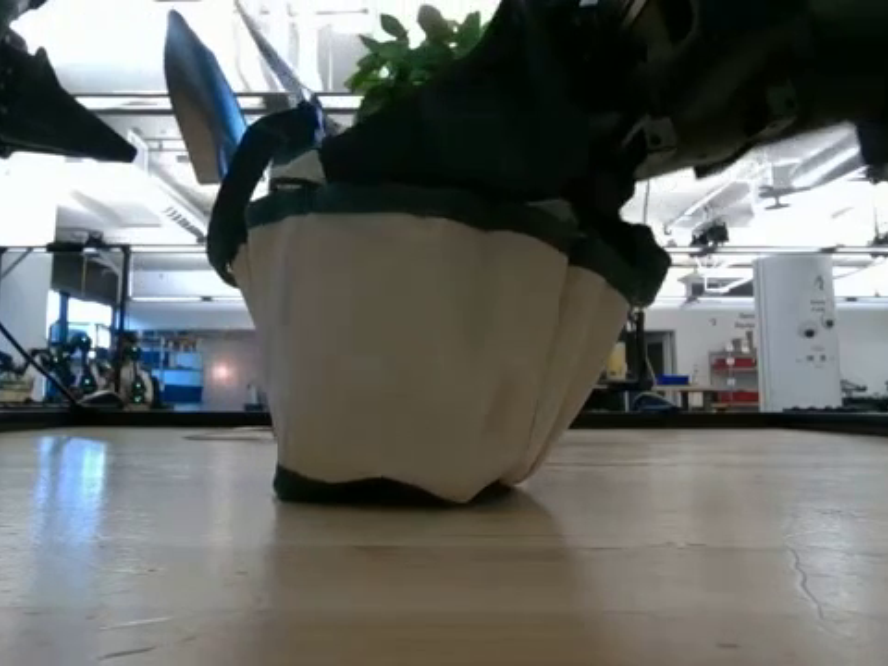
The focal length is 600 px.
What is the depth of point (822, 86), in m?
0.19
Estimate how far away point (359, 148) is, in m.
0.19
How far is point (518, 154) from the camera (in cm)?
17.5
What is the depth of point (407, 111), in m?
0.18
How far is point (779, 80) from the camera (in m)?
0.19
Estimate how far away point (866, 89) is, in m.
0.20
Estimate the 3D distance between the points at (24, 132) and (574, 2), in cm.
32.8
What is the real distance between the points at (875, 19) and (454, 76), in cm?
13.4
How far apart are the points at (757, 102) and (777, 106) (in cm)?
0.6
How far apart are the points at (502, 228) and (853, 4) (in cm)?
12.7
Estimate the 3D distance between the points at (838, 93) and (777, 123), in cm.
2.6
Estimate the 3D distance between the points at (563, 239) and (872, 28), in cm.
11.9
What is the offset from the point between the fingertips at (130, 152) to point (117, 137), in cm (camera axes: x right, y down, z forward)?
-0.3, -0.6, -1.2
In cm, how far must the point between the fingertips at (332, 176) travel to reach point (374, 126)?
2.5
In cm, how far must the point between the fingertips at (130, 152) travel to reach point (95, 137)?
2.5
